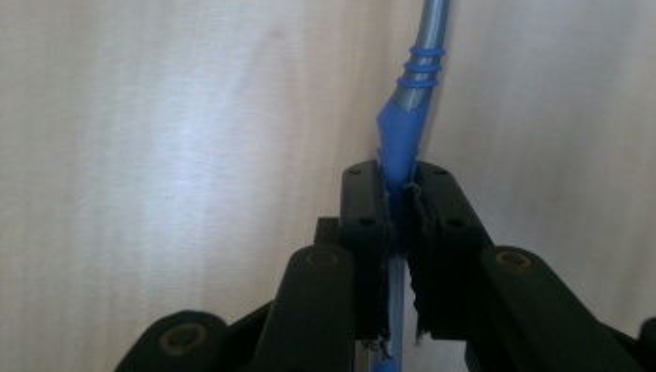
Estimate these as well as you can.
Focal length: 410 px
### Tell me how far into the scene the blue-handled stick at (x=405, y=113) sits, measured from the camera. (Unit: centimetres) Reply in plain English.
The camera is separated from the blue-handled stick at (x=405, y=113) by 9 cm.

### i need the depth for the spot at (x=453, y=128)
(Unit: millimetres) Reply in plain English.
The z-distance from the camera to the spot at (x=453, y=128) is 113 mm.

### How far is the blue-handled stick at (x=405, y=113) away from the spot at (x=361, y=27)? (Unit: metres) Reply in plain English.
The Euclidean distance from the blue-handled stick at (x=405, y=113) to the spot at (x=361, y=27) measures 0.03 m.

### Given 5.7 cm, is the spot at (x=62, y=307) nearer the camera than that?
no

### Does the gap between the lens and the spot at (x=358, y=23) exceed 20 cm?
no

